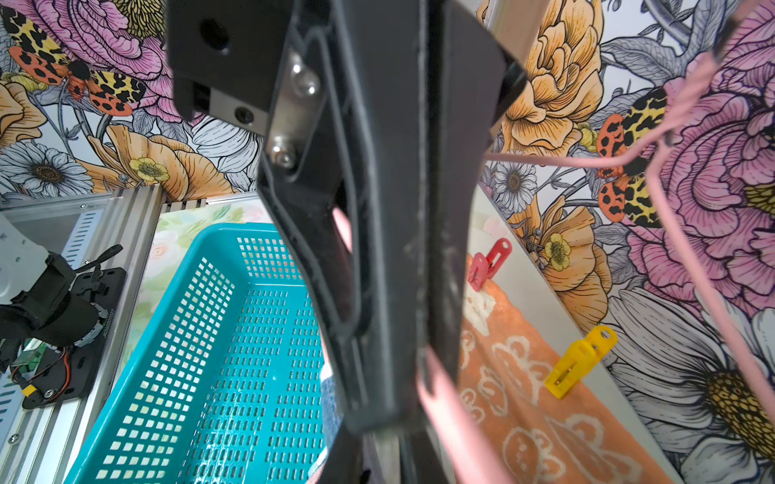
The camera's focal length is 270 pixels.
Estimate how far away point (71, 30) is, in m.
0.392
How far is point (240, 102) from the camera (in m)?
0.088
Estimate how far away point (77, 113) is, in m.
0.462
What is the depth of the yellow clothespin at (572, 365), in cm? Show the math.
True size: about 5.5 cm
Endpoints: (549, 390), (610, 327)
Size in pixels = sqrt((610 - 549)^2 + (390 - 327)^2) = 88 px
Distance from the camera = focal length * true size / size in pixels = 270 * 5.5 / 88 = 16.9 cm
